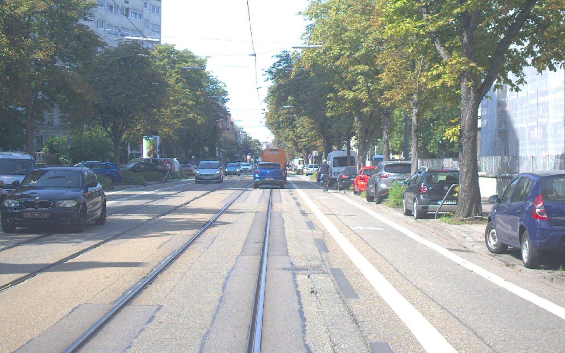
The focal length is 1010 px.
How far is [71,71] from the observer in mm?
50665

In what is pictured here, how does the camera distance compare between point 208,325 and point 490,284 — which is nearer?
point 208,325

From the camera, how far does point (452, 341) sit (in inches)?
356

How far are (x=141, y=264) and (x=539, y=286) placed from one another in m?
5.89

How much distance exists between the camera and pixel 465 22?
2557cm

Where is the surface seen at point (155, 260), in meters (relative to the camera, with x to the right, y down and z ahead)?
(-1.99, 1.38, 16.03)

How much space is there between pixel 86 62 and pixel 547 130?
2854cm

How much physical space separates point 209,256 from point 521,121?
5479 centimetres

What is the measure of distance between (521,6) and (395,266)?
1007cm

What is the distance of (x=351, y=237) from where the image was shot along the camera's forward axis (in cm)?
2154

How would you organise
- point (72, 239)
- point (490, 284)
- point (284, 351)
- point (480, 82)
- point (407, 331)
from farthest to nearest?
point (480, 82) > point (72, 239) > point (490, 284) > point (407, 331) > point (284, 351)

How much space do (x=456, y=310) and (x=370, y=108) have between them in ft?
140

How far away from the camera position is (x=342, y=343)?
8.73 meters

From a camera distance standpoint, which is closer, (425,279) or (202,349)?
(202,349)

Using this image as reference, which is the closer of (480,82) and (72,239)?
(72,239)

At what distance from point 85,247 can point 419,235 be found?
27.3 feet

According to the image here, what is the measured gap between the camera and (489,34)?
23906 mm

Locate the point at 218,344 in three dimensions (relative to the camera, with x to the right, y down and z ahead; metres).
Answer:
(-0.53, 1.46, 8.62)

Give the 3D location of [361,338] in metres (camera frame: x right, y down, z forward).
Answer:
(0.72, 1.46, 8.91)

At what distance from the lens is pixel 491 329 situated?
9.82 m

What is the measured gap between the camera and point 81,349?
840 centimetres

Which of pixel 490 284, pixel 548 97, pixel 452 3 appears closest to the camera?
pixel 490 284

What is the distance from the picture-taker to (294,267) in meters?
15.2
